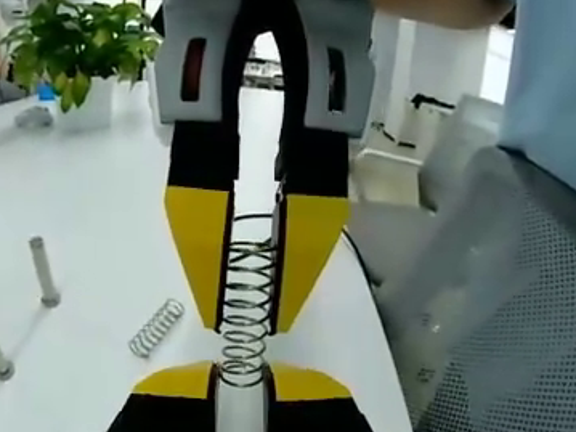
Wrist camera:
What's the straight distance from the loose spring at (156, 326) over to the spot at pixel (69, 318)?
(A) 2 centimeters
(B) 3 centimeters
(C) 7 centimeters
(D) 4 centimeters
C
If I drew a straight line from the spot at pixel (421, 214) to the spot at pixel (276, 288), how long would it be?
(A) 55 centimeters
(B) 122 centimeters
B
I'd like the distance from the camera to the loose spring at (156, 326).
(A) 53 centimeters
(B) 21 centimeters
(C) 33 centimeters
(D) 13 centimeters
B
Please verify whether the lens is less than 26 centimeters from the spot at pixel (276, 288).
(A) No
(B) Yes
B
Quick one: the spot at pixel (286, 299) nearer the lens than the spot at pixel (374, 384)?
(A) Yes
(B) No
A
Between the spot at pixel (401, 63) and the spot at pixel (39, 318), what's the distance?
(A) 476 centimeters
(B) 256 centimeters
A
Could you estimate how far the spot at pixel (39, 318) is from the camera?
(A) 39 centimeters
(B) 5 centimeters
(C) 10 centimeters
(D) 19 centimeters
D
From where the camera is, is the spot at pixel (69, 318) the more distant one compared to the spot at pixel (421, 214)?
(A) Yes
(B) No
B
